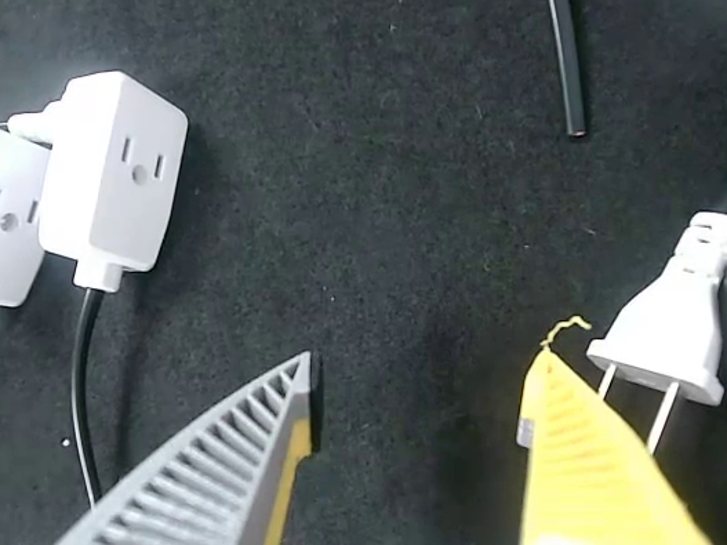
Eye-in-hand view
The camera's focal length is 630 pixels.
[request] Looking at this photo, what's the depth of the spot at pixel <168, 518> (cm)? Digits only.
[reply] 8.6
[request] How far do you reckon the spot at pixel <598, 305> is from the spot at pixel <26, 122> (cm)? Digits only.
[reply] 16.8
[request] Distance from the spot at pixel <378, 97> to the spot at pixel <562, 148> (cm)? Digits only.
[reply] 5.1
